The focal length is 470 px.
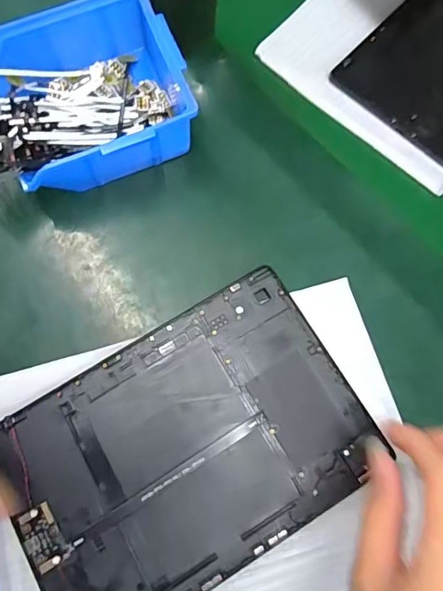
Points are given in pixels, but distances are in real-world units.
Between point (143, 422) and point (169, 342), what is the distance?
5.7 cm

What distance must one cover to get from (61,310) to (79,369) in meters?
0.048

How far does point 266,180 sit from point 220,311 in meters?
0.112

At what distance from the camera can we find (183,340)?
33.9 cm

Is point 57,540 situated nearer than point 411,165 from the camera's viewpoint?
Yes

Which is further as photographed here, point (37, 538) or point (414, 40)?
point (414, 40)

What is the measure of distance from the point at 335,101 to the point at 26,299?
0.993 feet

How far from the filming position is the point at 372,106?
1.305 ft

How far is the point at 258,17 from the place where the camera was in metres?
0.449

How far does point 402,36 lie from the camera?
0.411 metres

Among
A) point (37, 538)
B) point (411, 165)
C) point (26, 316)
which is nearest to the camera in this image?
point (37, 538)

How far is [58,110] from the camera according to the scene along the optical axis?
0.337 meters

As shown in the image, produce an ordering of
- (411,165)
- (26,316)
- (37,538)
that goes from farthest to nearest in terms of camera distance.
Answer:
(411,165), (26,316), (37,538)

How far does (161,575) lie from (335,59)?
416mm

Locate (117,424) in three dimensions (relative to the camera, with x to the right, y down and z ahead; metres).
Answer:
(-0.074, 0.087, 0.327)

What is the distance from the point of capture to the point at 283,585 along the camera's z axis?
12.48 inches

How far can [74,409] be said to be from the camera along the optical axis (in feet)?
1.066

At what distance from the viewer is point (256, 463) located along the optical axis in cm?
32.8

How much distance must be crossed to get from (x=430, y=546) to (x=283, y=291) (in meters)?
0.172

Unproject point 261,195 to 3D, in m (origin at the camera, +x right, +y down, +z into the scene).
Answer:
(0.029, -0.081, 0.367)

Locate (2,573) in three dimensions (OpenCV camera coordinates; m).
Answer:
(-0.140, 0.173, 0.300)

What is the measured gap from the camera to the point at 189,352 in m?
0.338

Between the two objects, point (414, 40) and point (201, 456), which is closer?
point (201, 456)
